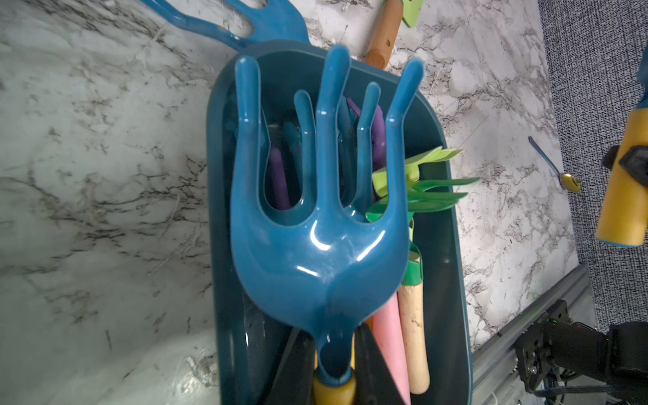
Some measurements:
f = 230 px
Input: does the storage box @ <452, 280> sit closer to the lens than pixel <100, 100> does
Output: No.
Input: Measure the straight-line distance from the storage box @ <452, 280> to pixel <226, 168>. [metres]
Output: 0.165 metres.
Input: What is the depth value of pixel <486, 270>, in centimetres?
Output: 30.6 centimetres.
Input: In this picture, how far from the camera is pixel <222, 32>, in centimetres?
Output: 15.5 centimetres.
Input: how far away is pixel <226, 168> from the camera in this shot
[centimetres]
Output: 9.2 centimetres.
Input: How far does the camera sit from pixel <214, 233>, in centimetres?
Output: 8.7 centimetres.
